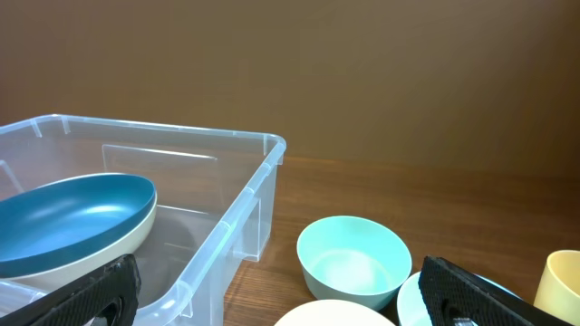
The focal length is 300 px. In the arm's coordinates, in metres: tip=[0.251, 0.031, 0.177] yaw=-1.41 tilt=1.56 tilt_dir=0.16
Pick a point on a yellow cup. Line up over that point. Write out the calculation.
Yellow cup: at (556, 300)
Spot straight below the gripper: below the image
Gap right in the image ≈ 0.218 m
Gap up in the image ≈ 0.096 m
Image right, in the arm's axes = (cos(yaw), sin(yaw)) = (cos(-1.41), sin(-1.41)) = (0.160, -0.987)
Image up, in the arm's axes = (-sin(yaw), cos(yaw)) = (0.987, 0.160)
Move = gap right * image right + gap up * image up = 0.218 * (0.160, -0.987) + 0.096 * (0.987, 0.160) = (0.130, -0.200) m
Target = tip + move = (0.251, 0.031) + (0.130, -0.200) = (0.381, -0.169) m
Length of the move = sqrt(0.130^2 + (-0.200)^2) = 0.239 m
Already lined up (within 0.02 m)? 0.239 >= 0.02, so no
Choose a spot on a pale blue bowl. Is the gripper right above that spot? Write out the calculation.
Pale blue bowl: at (353, 254)
Spot straight below the gripper: below the image
Gap right in the image ≈ 0.084 m
Gap up in the image ≈ 0.210 m
Image right, in the arm's axes = (cos(yaw), sin(yaw)) = (cos(-1.41), sin(-1.41)) = (0.160, -0.987)
Image up, in the arm's axes = (-sin(yaw), cos(yaw)) = (0.987, 0.160)
Move = gap right * image right + gap up * image up = 0.084 * (0.160, -0.987) + 0.210 * (0.987, 0.160) = (0.221, -0.049) m
Target = tip + move = (0.251, 0.031) + (0.221, -0.049) = (0.472, -0.018) m
Length of the move = sqrt(0.221^2 + (-0.049)^2) = 0.226 m
Lined up (within 0.02 m)? 0.226 >= 0.02, so no
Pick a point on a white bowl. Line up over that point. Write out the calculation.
White bowl: at (47, 280)
Spot straight below the gripper: below the image
Gap right in the image ≈ -0.213 m
Gap up in the image ≈ 0.118 m
Image right, in the arm's axes = (cos(yaw), sin(yaw)) = (cos(-1.41), sin(-1.41)) = (0.160, -0.987)
Image up, in the arm's axes = (-sin(yaw), cos(yaw)) = (0.987, 0.160)
Move = gap right * image right + gap up * image up = -0.213 * (0.160, -0.987) + 0.118 * (0.987, 0.160) = (0.082, 0.229) m
Target = tip + move = (0.251, 0.031) + (0.082, 0.229) = (0.333, 0.260) m
Length of the move = sqrt(0.082^2 + 0.229^2) = 0.243 m
Already lined up (within 0.02 m)? 0.243 >= 0.02, so no
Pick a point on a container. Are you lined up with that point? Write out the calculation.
Container: at (210, 167)
Spot straight below the gripper: below the image
Gap right in the image ≈ -0.107 m
Gap up in the image ≈ 0.292 m
Image right, in the arm's axes = (cos(yaw), sin(yaw)) = (cos(-1.41), sin(-1.41)) = (0.160, -0.987)
Image up, in the arm's axes = (-sin(yaw), cos(yaw)) = (0.987, 0.160)
Move = gap right * image right + gap up * image up = -0.107 * (0.160, -0.987) + 0.292 * (0.987, 0.160) = (0.271, 0.152) m
Target = tip + move = (0.251, 0.031) + (0.271, 0.152) = (0.522, 0.183) m
Length of the move = sqrt(0.271^2 + 0.152^2) = 0.311 m
Lined up (within 0.02 m)? 0.311 >= 0.02, so no
